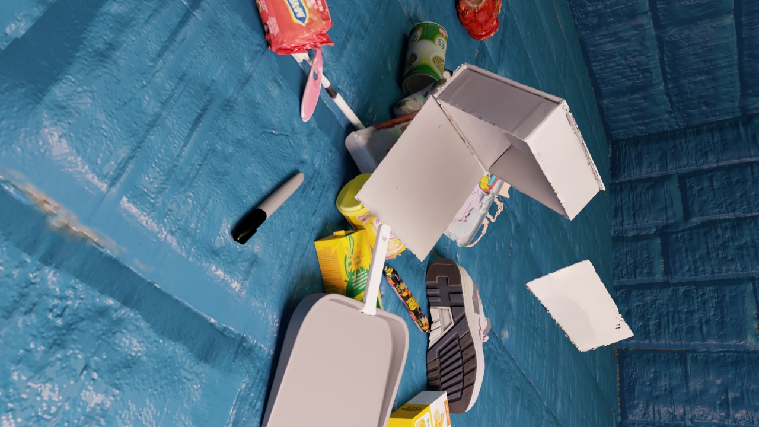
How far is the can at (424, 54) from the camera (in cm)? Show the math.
Opposite edges: (424, 21), (413, 93)
Physical span ≈ 12.3 cm
Apparent span = sqrt((424 - 413)^2 + (93 - 21)^2) = 73 px
Focal length ≈ 540 px
Distance from the camera = focal length * physical span / apparent span = 540 * 12.3 / 73 = 91.0 cm
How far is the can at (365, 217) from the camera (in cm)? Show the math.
Opposite edges: (352, 179), (391, 259)
Physical span ≈ 11.7 cm
Apparent span = sqrt((391 - 352)^2 + (259 - 179)^2) = 89 px
Distance from the camera = focal length * physical span / apparent span = 540 * 11.7 / 89 = 71.0 cm
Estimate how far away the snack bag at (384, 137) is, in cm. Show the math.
Opposite edges: (416, 111), (365, 173)
Physical span ≈ 11.6 cm
Apparent span = sqrt((416 - 365)^2 + (173 - 111)^2) = 80 px
Distance from the camera = focal length * physical span / apparent span = 540 * 11.6 / 80 = 78.3 cm
